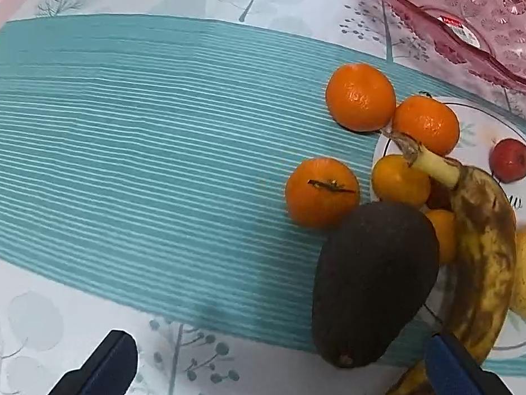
The banana has a depth from the camera of 0.147 m.
The distance between the lens and the avocado is 0.141 m.
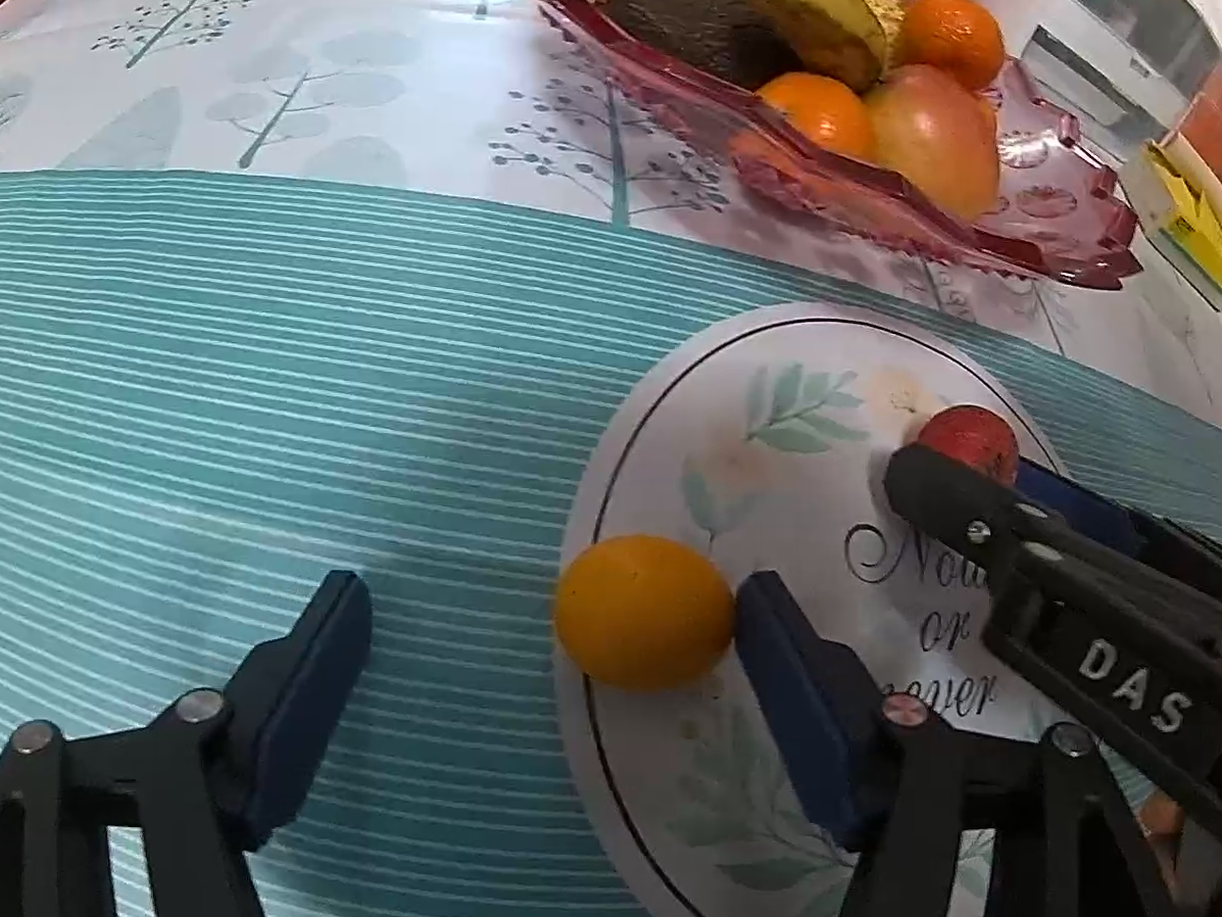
The dark avocado at column 687, row 11 has a depth from the camera of 0.178 m.
The distance between the lens and the yellow fruit at column 641, row 611 is 0.105 m.
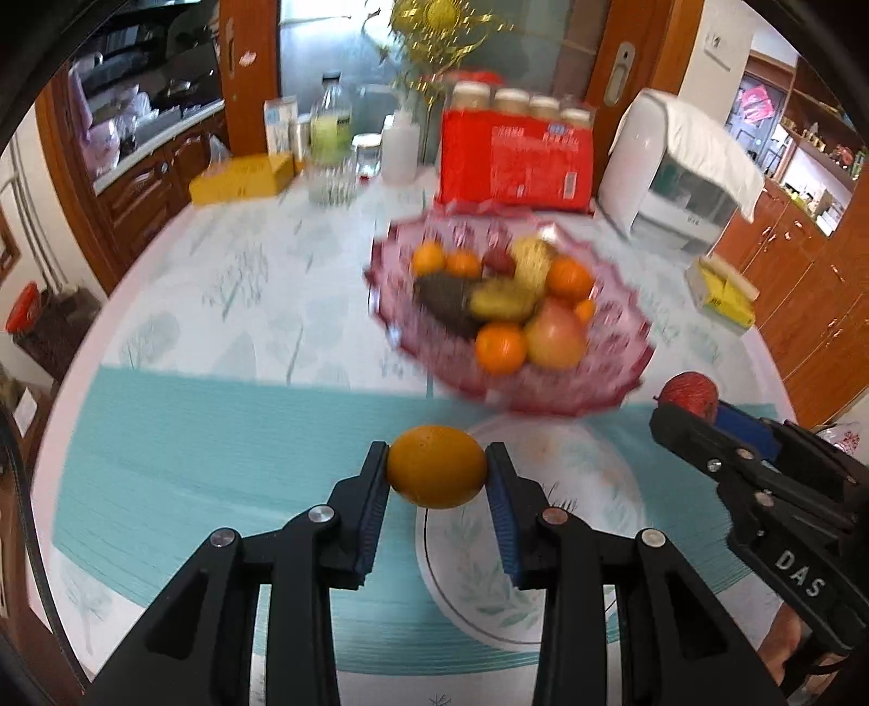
The red apple at column 553, row 334 has a depth from the camera of 0.272 m.
The distance between the lens and the yellow fruit at column 435, row 464 is 0.104 m.
